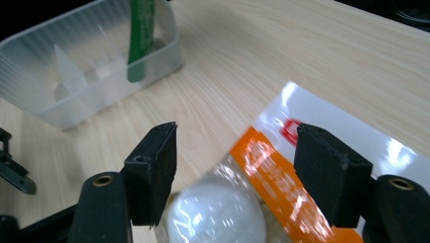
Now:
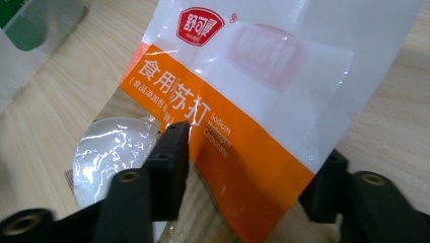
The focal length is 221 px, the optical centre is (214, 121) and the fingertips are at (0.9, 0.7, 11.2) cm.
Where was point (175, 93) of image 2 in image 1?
[281, 178]
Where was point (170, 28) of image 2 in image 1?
[276, 124]
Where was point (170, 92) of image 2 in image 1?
[272, 174]
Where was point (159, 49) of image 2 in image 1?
[264, 134]
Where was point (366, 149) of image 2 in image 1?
out of view
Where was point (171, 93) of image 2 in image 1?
[274, 175]
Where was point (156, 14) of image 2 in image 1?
[266, 109]
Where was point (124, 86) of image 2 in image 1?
[234, 154]
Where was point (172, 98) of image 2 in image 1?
[278, 180]
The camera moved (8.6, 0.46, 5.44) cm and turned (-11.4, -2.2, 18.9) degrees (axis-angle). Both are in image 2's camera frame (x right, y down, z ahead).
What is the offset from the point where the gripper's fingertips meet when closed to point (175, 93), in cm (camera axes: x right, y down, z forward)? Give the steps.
In image 1: (281, 178)
Lens distortion: small
With the camera's turn undone = (281, 178) rotated by (11.4, 2.2, -18.9) degrees = (296, 108)
Disparity in x = 296 − 175 = 121 px
Pixels from centre = 296 − 214 = 82 px
Depth = (focal length × move right − pixels from centre × move ahead) / disparity = (221 × 8.6 − 82 × 5.44) / 121 = (1900.6 − 446.08) / 121 = 1454.52 / 121 = 12.0 cm
Right of the camera = (x − centre x) × depth / focal length = (175 − 214) × 12.0 / 221 = -2.1 cm
Down from the camera = (y − centre y) × depth / focal length = (93 − 121) × 12.0 / 221 = -1.5 cm
From the fingertips = (right, down, depth) − fingertips = (-2.1, -1.5, 12.0) − (0.9, 0.7, 11.2) = (-3.0, -2.2, 0.8) cm
Between the fingers? no
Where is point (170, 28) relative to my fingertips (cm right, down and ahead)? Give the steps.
In image 1: (276, 124)
Lens distortion: small
With the camera's turn undone = (276, 124) rotated by (11.4, 2.2, -18.9) degrees = (277, 57)
Disparity in x = 277 − 170 = 107 px
Pixels from centre = 277 − 214 = 63 px
Depth = (focal length × move right − pixels from centre × move ahead) / disparity = (221 × 8.6 − 63 × 5.44) / 107 = (1900.6 − 342.72) / 107 = 1557.88 / 107 = 14.6 cm
Right of the camera = (x − centre x) × depth / focal length = (170 − 214) × 14.6 / 221 = -2.9 cm
Down from the camera = (y − centre y) × depth / focal length = (28 − 121) × 14.6 / 221 = -6.1 cm
From the fingertips = (right, down, depth) − fingertips = (-2.9, -6.1, 14.6) − (0.9, 0.7, 11.2) = (-3.8, -6.8, 3.4) cm
Between the fingers? no
